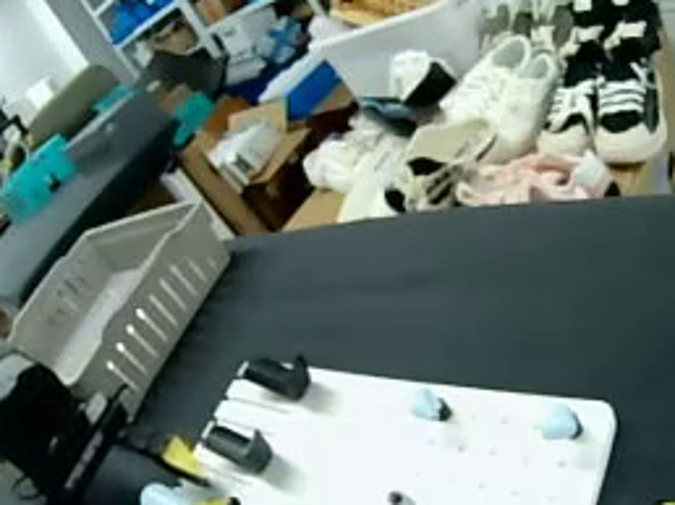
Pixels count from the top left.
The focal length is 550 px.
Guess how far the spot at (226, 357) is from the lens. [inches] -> 19.3 inches
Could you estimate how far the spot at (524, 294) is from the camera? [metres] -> 0.354 metres
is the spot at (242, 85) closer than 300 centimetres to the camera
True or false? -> false
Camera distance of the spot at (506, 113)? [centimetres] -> 90.2 centimetres
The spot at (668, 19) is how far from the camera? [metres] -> 2.170 metres
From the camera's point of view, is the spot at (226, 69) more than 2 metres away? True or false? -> true
